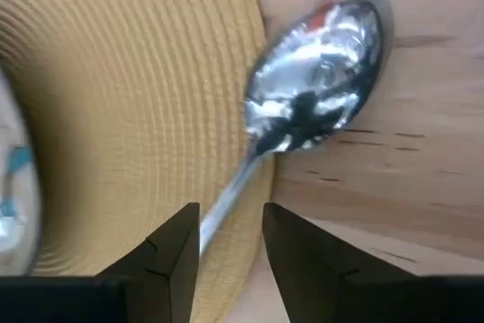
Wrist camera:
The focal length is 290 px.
Compared with the fingertips, the shiny silver spoon at [309, 63] sits off to the side by 2.5 cm to the right.
For the fingertips to be even with the shiny silver spoon at [309, 63], the arm must advance 0.6 cm.
The side of the gripper that the round tan woven placemat at [131, 108] is on is the left.
